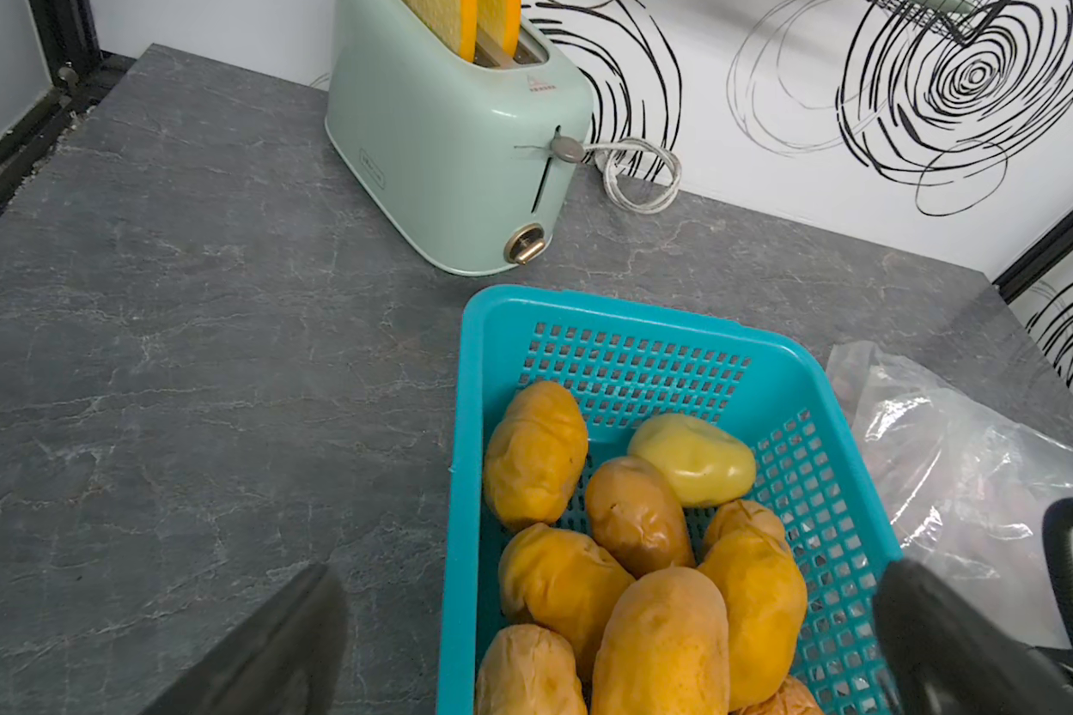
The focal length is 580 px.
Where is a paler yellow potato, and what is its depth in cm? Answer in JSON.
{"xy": [661, 663], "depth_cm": 24.9}
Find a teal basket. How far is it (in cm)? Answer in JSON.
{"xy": [638, 359], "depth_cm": 40.8}
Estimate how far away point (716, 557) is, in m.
0.324
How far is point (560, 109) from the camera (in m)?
0.419
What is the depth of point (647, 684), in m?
0.244
